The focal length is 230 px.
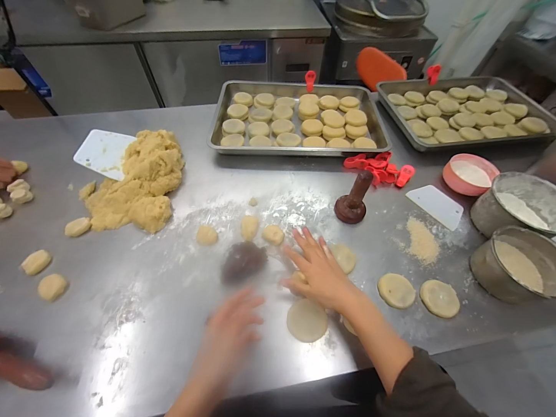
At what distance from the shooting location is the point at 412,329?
407 mm

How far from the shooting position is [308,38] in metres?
1.321

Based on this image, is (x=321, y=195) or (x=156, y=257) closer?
(x=156, y=257)

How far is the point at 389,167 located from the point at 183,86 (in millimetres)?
1634

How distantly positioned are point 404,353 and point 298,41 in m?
1.552

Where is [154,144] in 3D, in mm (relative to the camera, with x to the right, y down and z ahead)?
(-298, -155, 569)

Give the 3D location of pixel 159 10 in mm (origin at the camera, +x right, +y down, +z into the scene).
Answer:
(-730, -1220, 1447)

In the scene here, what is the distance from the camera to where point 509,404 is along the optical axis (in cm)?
107.9

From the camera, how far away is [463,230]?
523mm

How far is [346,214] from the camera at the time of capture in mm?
524

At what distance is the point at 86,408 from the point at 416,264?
0.600 metres

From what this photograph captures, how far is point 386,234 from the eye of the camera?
20.14 inches

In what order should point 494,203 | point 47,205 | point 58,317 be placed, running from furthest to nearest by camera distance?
point 47,205, point 494,203, point 58,317

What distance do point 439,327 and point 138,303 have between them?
53.7 cm

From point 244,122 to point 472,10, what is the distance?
1.659 m

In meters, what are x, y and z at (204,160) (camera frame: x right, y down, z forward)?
(-0.198, -0.130, 0.634)

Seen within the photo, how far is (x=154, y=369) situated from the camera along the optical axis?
1.227 feet

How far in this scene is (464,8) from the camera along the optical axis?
1408 mm

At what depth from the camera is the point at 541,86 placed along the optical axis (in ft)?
4.370

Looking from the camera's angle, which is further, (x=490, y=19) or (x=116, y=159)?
(x=490, y=19)

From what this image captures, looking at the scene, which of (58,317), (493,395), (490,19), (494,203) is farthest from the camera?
(490,19)

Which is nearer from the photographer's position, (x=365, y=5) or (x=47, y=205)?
(x=47, y=205)

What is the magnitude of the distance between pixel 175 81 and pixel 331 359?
5.976 feet
